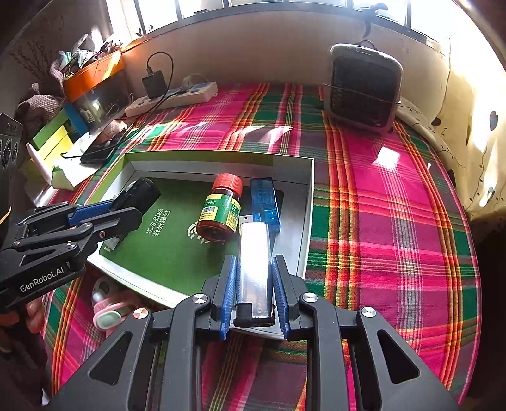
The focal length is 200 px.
Input: In the actual world, the silver bar at (255, 266) is how far from the bottle at (221, 209)? Answer in a sentence.
Output: A straight line from the silver bar at (255, 266) to the bottle at (221, 209) would be 5.4 centimeters long.
Input: Say which is nearer to the lens: the bottle at (221, 209) or the silver bar at (255, 266). Answer in a sentence.
Output: Between the silver bar at (255, 266) and the bottle at (221, 209), the nearer to the camera turns out to be the silver bar.
Input: For a two-finger grasp, how wide is the bottle at (221, 209)? Answer in a sentence.
Output: The breadth of the bottle at (221, 209) is about 3.1 centimeters.
Input: What's the overall length of the bottle at (221, 209)? Answer in a sentence.
Output: In the real world, the longest dimension of the bottle at (221, 209) is about 6.2 centimeters.
